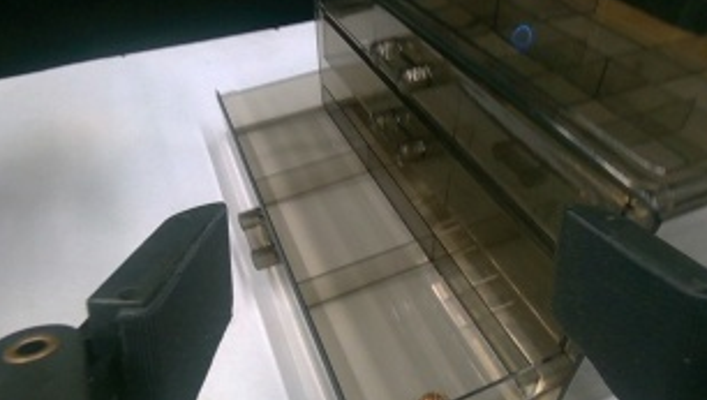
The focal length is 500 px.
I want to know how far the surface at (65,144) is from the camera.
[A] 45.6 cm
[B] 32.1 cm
B

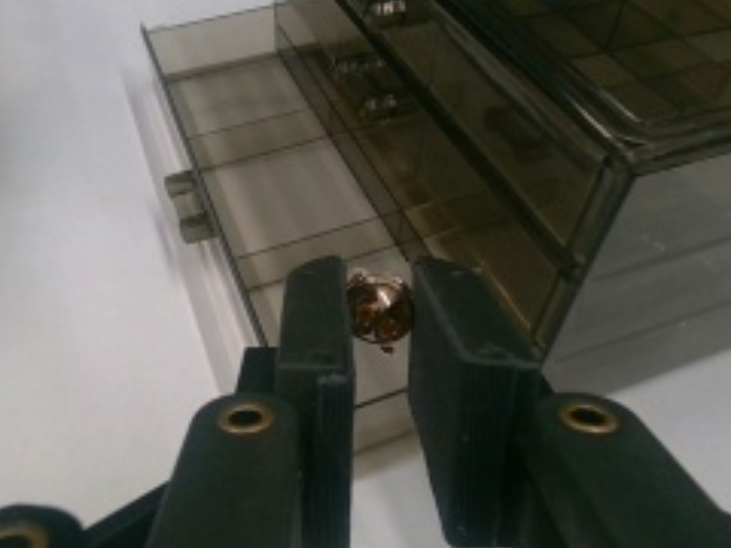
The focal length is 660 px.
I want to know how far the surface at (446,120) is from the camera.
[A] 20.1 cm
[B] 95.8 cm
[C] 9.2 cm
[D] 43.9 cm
A

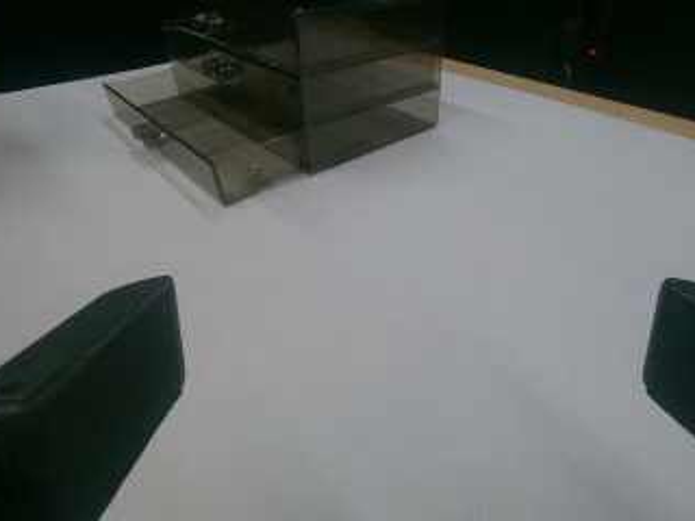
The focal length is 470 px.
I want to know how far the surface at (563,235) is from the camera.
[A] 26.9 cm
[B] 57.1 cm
A

